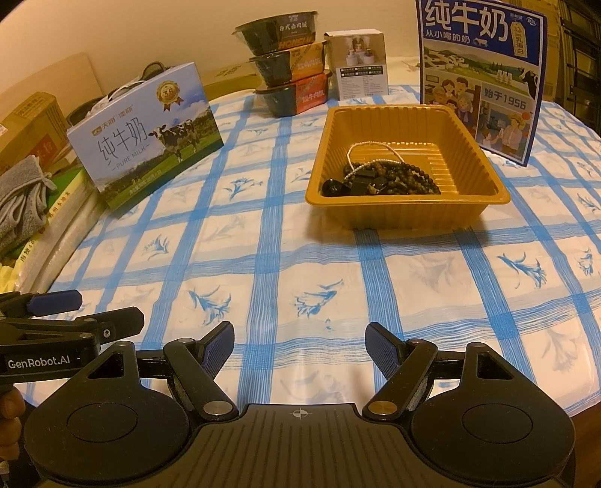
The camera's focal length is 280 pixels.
1. Tell me the distance from the camera to point (212, 283). In centimeters, please.
29.5
2. how far between point (212, 283) and point (228, 108)
In centimeters, please.
63.0
3. So is point (187, 30) further from the camera than 40 centimeters, would you say? (Y/N)
Y
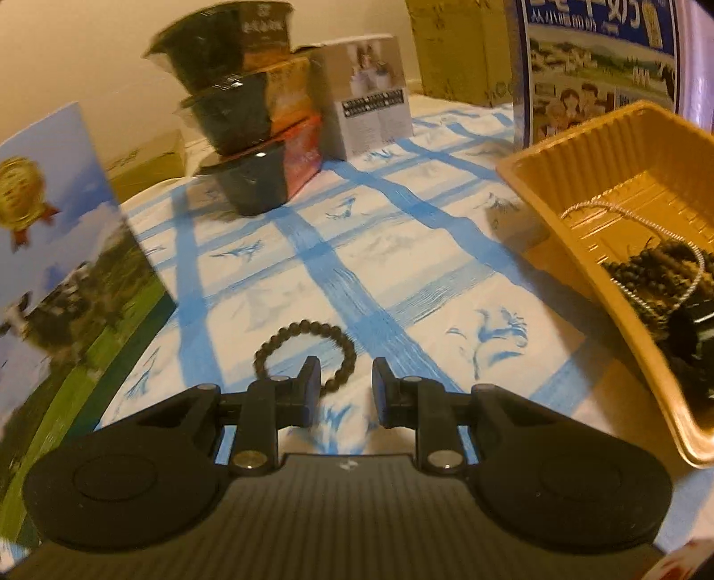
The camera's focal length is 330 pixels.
4. Tell me the distance from the camera to point (369, 395). In centimeters, please.
17.2
5. how far between point (300, 407) and point (86, 151)
In centimeters, please.
22.5
6. So is point (354, 108) further from the camera than 90 centimeters, would you say? (Y/N)
N
